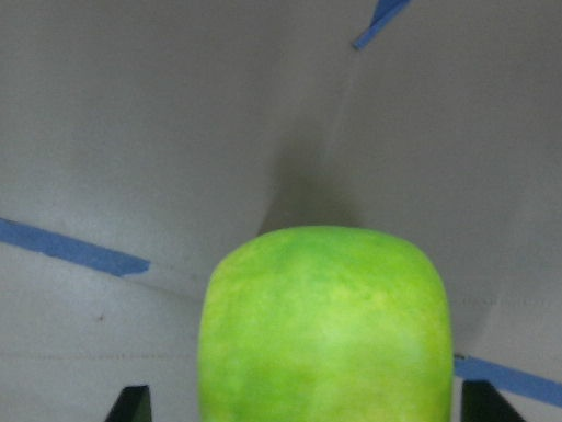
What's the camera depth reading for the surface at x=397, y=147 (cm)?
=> 17.6cm
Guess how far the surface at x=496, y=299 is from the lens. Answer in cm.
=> 18.8cm
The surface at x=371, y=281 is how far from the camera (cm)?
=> 13.2cm
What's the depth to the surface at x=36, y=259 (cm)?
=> 19.3cm
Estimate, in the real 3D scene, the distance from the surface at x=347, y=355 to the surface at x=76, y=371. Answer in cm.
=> 13.0cm
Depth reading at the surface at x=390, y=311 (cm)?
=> 12.9cm
